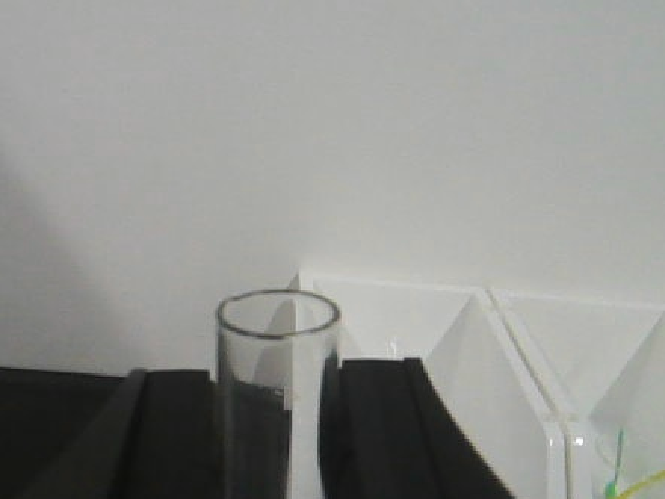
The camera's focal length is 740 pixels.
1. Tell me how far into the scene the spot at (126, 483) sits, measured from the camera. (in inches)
I'd say 3.3 inches.
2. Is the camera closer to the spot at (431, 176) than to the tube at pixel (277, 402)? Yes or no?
No.
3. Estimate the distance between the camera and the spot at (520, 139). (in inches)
Its depth is about 23.3 inches.
